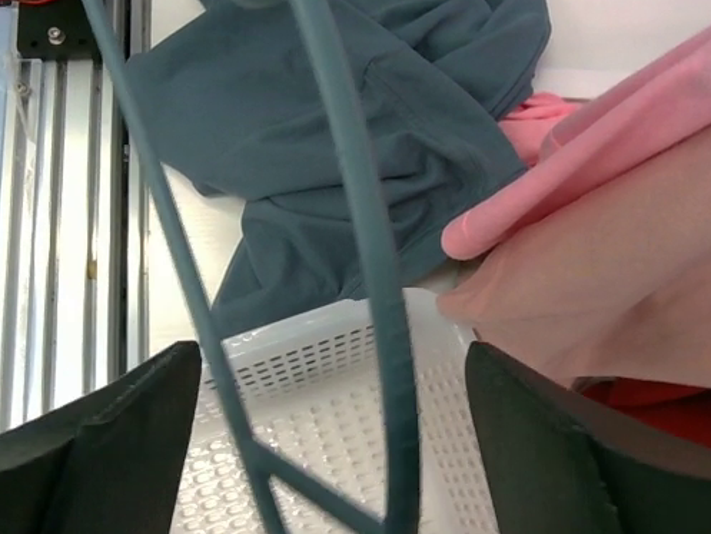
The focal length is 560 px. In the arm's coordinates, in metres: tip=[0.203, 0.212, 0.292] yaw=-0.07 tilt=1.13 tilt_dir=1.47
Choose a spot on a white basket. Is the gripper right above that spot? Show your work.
White basket: at (305, 368)
Going straight down, the gripper lands at: (309, 403)
Offset right in the picture ≈ -0.003 m
Offset up in the picture ≈ 0.021 m
Picture right, in the arm's axes = (cos(yaw), sin(yaw)) = (cos(-0.07), sin(-0.07)) = (0.998, -0.070)
Picture up, in the arm's axes = (-sin(yaw), cos(yaw)) = (0.070, 0.998)
Move = offset right × picture right + offset up × picture up = -0.003 × (0.998, -0.070) + 0.021 × (0.070, 0.998) = (-0.002, 0.021) m
New position = tip + move = (0.203, 0.212) + (-0.002, 0.021) = (0.201, 0.233) m
Distance to move = √((-0.002)² + 0.021²) = 0.021 m
Lined up (within 0.02 m)? 0.021 ≥ 0.02, so no
